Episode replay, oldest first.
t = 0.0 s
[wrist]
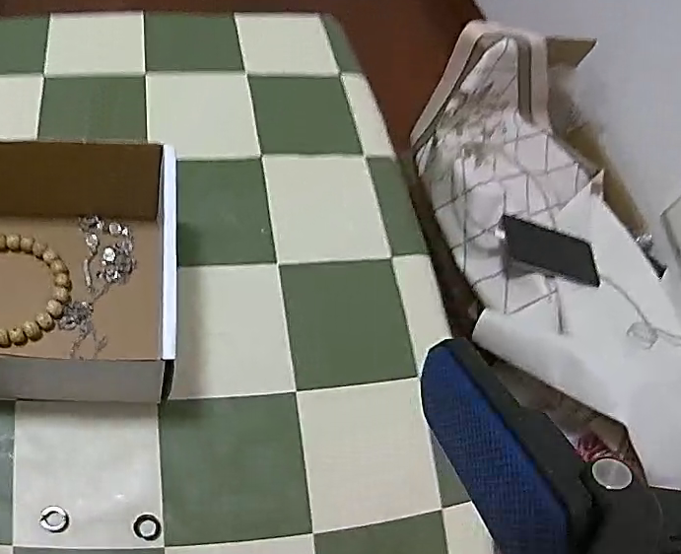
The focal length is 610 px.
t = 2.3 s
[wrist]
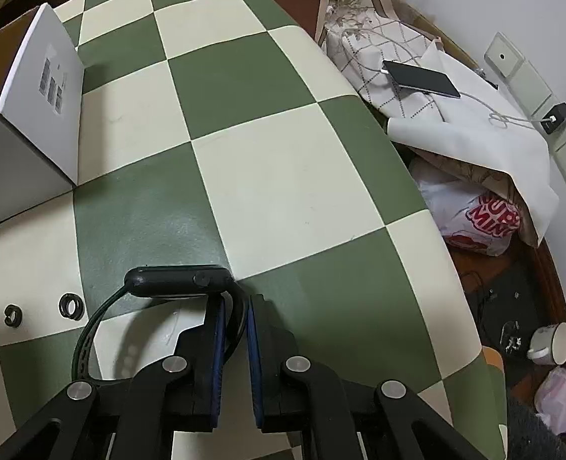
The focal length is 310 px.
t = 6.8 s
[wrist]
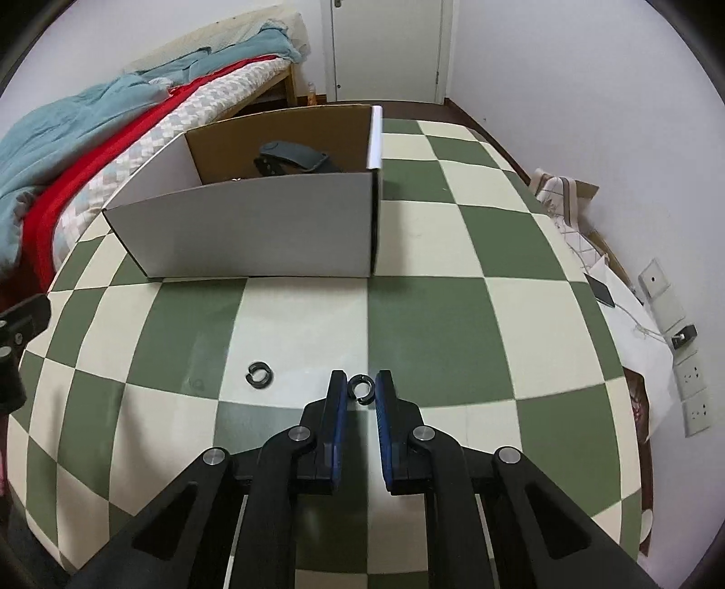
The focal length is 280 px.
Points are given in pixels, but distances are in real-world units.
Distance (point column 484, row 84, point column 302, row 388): 69.9 inches
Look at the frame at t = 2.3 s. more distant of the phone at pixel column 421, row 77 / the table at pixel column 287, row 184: the phone
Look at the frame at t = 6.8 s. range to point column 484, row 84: 42.9 inches
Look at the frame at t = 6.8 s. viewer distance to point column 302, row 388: 5.0 inches
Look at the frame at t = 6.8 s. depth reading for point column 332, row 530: 3.6 inches
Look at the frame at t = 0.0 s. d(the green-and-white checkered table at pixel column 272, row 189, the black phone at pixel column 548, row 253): 18.5 inches
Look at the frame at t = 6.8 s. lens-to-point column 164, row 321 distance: 5.8 inches
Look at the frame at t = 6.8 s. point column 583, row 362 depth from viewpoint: 5.1 inches
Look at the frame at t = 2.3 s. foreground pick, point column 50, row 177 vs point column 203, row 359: point column 203, row 359
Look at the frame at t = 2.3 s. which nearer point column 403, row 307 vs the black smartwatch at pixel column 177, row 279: the black smartwatch at pixel column 177, row 279
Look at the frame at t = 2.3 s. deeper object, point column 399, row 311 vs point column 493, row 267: point column 493, row 267
